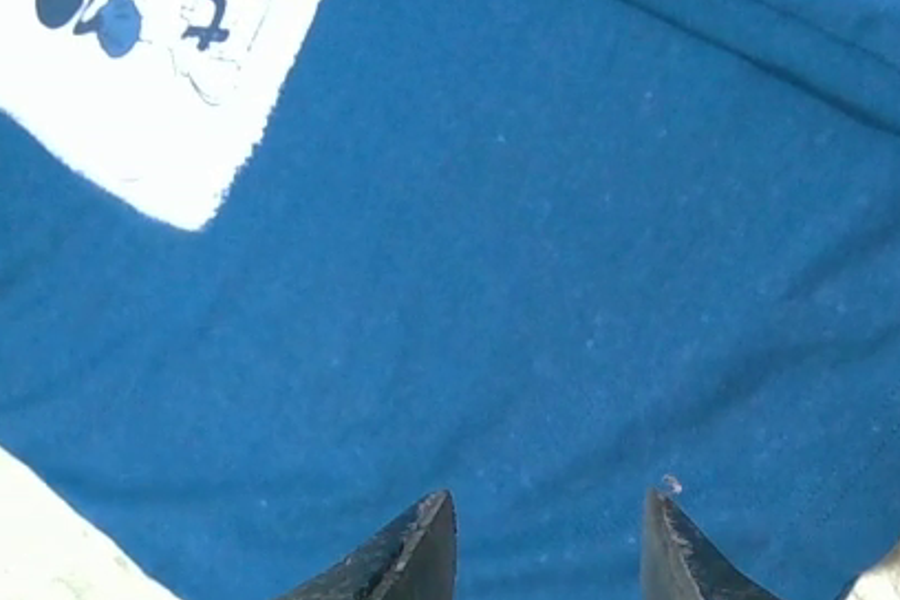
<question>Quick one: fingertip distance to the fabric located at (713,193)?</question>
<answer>14.8 cm</answer>
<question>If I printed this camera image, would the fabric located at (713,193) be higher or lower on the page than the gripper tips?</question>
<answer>higher</answer>
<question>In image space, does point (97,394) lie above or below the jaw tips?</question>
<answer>above</answer>
